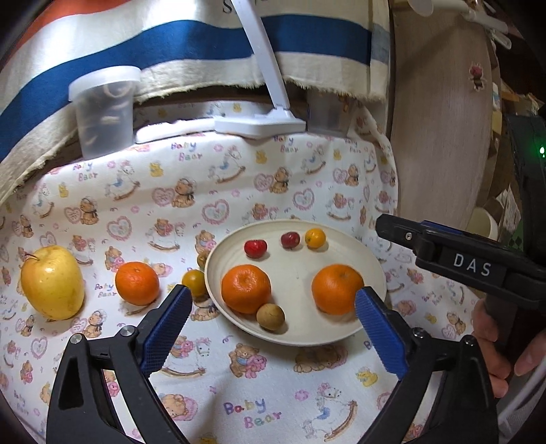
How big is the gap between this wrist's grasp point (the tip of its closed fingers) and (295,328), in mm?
76

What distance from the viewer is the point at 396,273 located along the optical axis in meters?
0.260

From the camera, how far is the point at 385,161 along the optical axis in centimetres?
34.8

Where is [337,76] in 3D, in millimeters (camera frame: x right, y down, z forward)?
(88, -204, 217)

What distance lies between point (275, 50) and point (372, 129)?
0.754 feet

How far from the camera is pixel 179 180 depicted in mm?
229

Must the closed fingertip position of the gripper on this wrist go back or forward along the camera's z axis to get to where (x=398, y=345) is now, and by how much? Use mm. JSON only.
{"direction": "back", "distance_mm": 72}

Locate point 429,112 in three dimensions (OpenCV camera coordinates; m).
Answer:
(0.271, -0.198, 0.241)

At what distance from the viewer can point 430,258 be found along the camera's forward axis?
0.087 m

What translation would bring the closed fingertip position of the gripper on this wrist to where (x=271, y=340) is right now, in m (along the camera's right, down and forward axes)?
(0.000, 0.049, 0.010)

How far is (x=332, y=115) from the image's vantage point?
0.999 feet

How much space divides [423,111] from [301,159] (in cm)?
25.0

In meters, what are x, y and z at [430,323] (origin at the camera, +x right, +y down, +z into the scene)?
(0.191, 0.114, 0.178)

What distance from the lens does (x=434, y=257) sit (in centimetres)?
8.6

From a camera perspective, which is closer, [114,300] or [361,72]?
[114,300]

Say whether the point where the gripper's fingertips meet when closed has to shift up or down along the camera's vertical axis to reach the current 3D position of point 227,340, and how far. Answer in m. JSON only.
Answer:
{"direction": "down", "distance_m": 0.065}

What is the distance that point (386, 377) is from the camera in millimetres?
126

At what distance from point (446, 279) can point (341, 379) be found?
252mm

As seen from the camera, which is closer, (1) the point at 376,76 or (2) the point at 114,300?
(2) the point at 114,300

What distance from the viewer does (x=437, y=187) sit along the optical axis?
0.893 feet

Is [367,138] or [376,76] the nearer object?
[376,76]

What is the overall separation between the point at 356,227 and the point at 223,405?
31.4 centimetres

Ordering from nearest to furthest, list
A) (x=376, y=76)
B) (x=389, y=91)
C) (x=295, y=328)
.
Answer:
1. (x=295, y=328)
2. (x=376, y=76)
3. (x=389, y=91)

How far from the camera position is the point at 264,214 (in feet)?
0.983

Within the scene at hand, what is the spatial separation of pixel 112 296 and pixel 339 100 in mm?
423

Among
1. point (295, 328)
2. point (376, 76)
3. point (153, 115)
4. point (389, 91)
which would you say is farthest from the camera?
point (389, 91)

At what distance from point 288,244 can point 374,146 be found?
264mm
